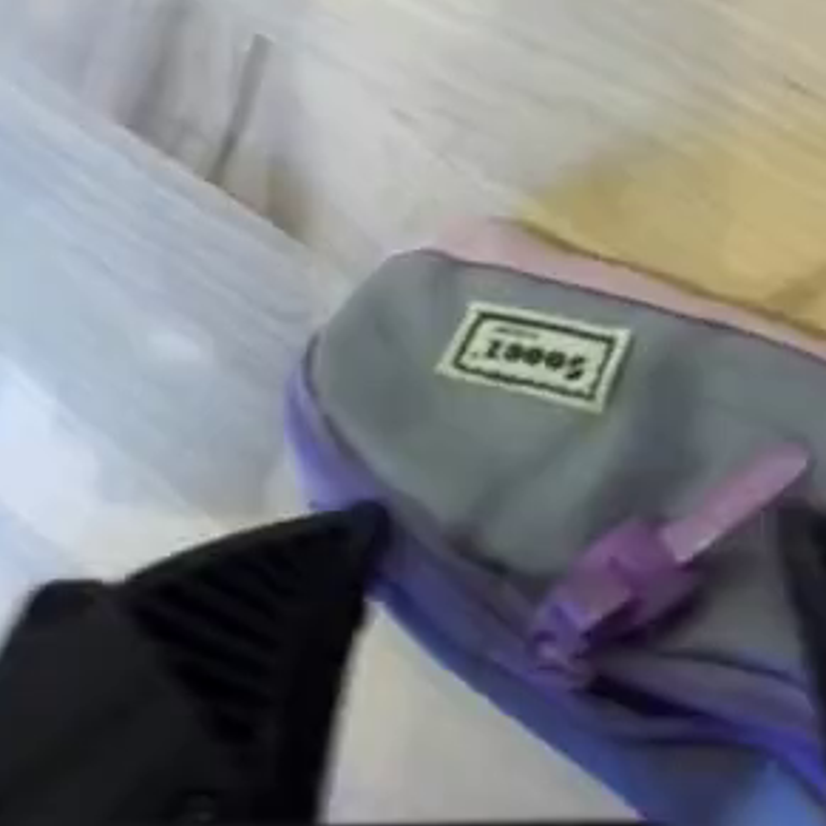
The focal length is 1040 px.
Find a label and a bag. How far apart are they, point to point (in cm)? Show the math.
Label: at (546, 356), depth ≈ 22.4 cm
Bag: at (577, 415), depth ≈ 21.6 cm
Offset in the image plane ≈ 1.5 cm
Depth offset = 22.4 − 21.6 = 0.8 cm
Straight-line distance = √(offset in the image plane² + depth offset²) = √(1.5² + 0.8²) = 1.7 cm
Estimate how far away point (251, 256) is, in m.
0.31
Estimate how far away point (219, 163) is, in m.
0.31
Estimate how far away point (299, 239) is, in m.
0.30
